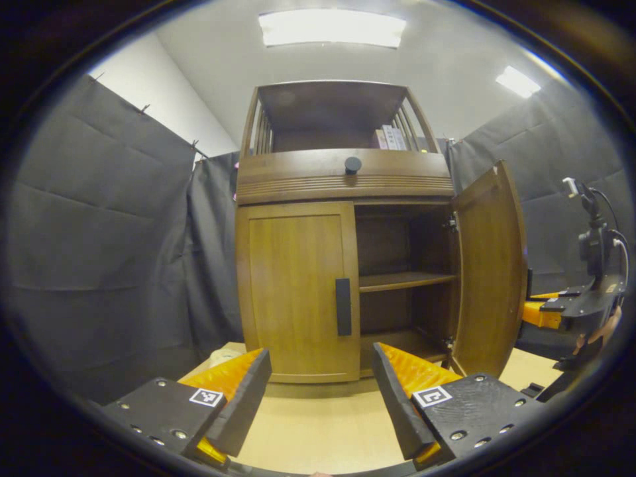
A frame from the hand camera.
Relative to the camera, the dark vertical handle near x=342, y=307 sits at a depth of 435 mm.
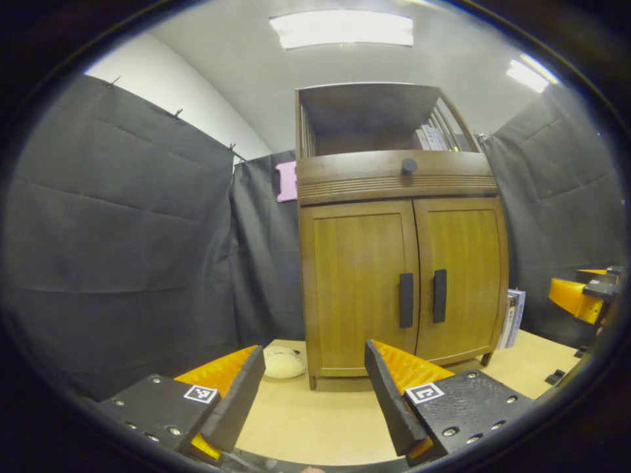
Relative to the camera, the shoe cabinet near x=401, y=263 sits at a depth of 439 mm.
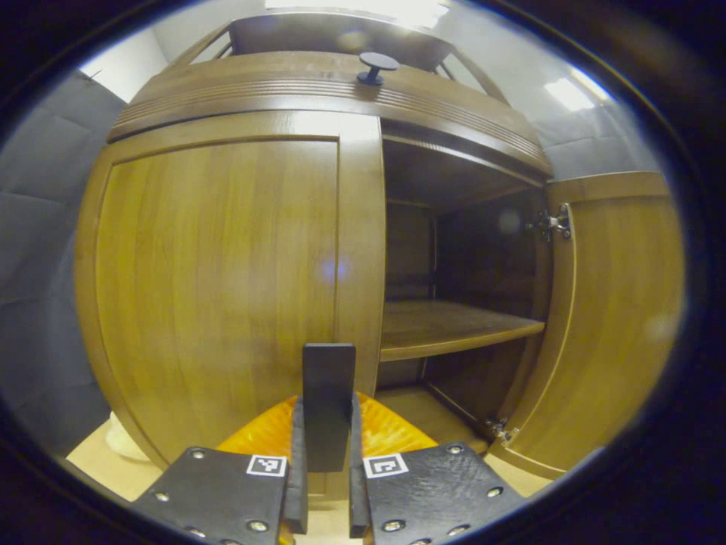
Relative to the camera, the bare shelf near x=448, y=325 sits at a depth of 314 mm.
